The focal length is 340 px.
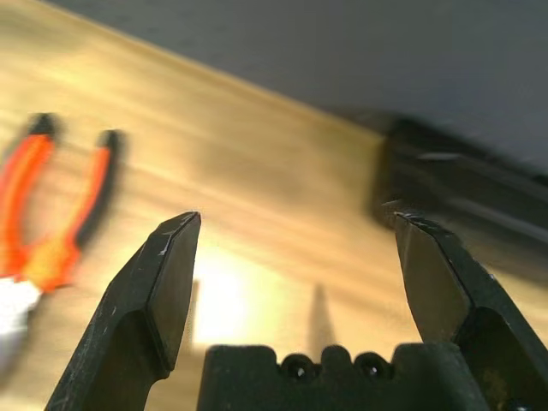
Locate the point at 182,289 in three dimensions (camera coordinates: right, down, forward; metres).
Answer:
(-0.027, 0.027, 0.105)

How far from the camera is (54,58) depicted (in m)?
0.241

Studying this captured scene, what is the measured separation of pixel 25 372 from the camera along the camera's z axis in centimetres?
16.4

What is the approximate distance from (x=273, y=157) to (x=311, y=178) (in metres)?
0.031

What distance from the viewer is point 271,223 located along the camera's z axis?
223 millimetres

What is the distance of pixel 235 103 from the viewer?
256mm

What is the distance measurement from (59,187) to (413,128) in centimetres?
23.7

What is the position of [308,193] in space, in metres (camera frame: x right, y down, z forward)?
(0.027, -0.007, 0.237)

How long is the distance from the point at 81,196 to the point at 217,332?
11.6 centimetres

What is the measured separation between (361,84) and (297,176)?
7.6 centimetres

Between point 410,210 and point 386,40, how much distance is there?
10.3 centimetres

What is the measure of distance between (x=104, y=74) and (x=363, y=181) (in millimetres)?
204

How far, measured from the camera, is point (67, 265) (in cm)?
18.3

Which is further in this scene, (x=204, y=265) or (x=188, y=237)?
(x=204, y=265)

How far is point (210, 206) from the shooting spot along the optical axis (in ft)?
0.718

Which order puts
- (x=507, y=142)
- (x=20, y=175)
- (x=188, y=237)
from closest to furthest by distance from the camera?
(x=188, y=237), (x=20, y=175), (x=507, y=142)

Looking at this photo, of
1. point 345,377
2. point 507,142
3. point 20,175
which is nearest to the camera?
point 345,377

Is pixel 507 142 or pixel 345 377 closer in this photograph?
pixel 345 377

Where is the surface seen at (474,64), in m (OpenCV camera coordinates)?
(0.119, -0.081, 0.196)

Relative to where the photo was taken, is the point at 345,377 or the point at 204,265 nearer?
the point at 345,377

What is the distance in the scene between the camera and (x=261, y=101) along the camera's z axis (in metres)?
0.261

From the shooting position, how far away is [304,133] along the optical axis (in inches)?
10.11

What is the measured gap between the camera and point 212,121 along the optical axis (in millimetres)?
246
